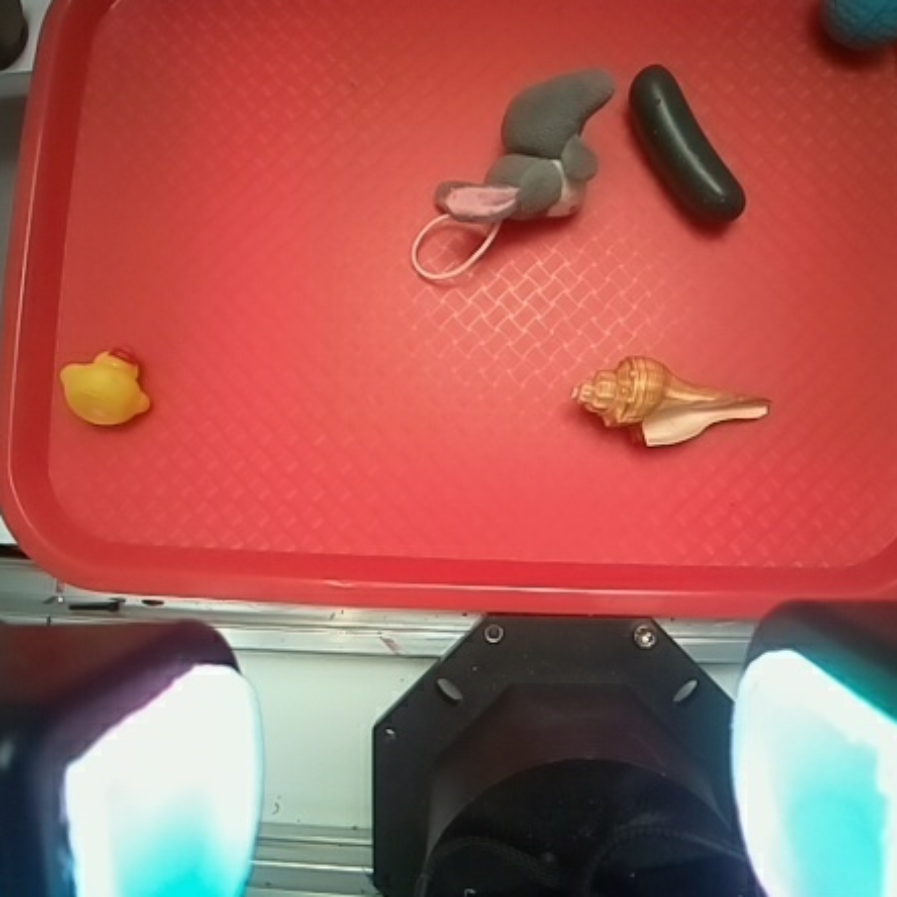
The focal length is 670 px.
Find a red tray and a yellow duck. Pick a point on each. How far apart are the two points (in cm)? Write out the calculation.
Red tray: at (261, 497), depth: about 29.6 cm
Yellow duck: at (106, 390), depth: about 28.5 cm
Difference in the image plane: about 8.1 cm
Depth difference = 29.6 - 28.5 = 1.1 cm
Distance = sqrt(difference in the image plane^2 + depth difference^2) = sqrt(8.1^2 + 1.1^2) = 8.2 cm
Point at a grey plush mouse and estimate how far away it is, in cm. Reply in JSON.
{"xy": [536, 158], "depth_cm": 27.7}
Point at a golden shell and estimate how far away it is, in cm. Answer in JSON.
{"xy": [661, 399], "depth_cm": 28.0}
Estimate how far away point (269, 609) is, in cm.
29.2
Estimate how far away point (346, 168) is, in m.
0.306
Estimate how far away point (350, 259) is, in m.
0.303
